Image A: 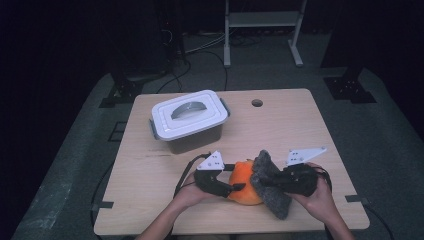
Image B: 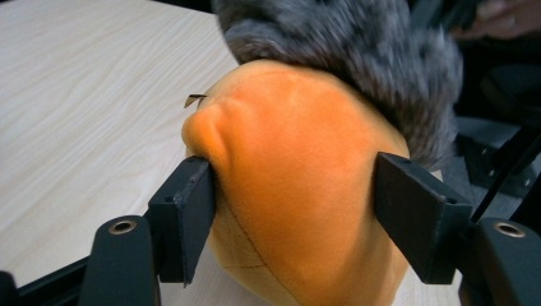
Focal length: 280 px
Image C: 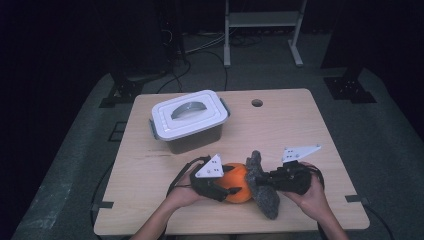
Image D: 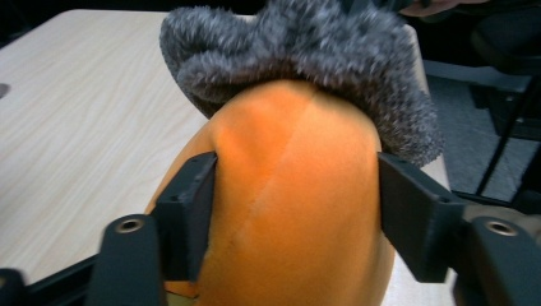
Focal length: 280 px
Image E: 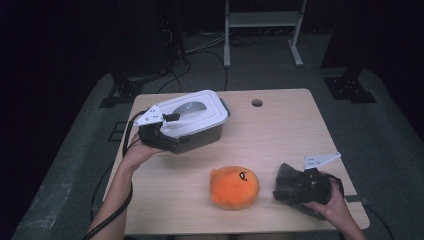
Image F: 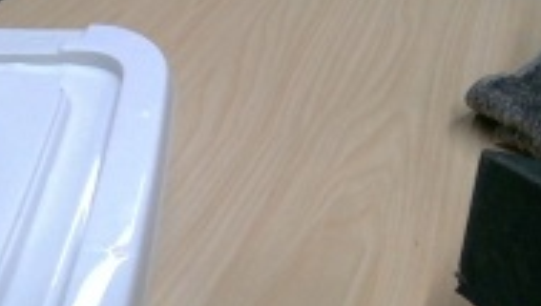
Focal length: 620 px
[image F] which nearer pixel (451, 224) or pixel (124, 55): Pixel (124, 55)
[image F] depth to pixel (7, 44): 23cm
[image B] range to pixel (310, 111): 10cm
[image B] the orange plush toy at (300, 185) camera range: 8cm
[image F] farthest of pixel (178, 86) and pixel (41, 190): Pixel (178, 86)
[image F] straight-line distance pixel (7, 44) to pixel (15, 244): 11cm
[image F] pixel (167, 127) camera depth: 21cm
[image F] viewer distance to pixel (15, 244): 16cm
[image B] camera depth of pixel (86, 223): 18cm
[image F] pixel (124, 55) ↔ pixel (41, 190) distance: 7cm
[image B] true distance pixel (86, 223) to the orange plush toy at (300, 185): 17cm
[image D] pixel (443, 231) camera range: 7cm
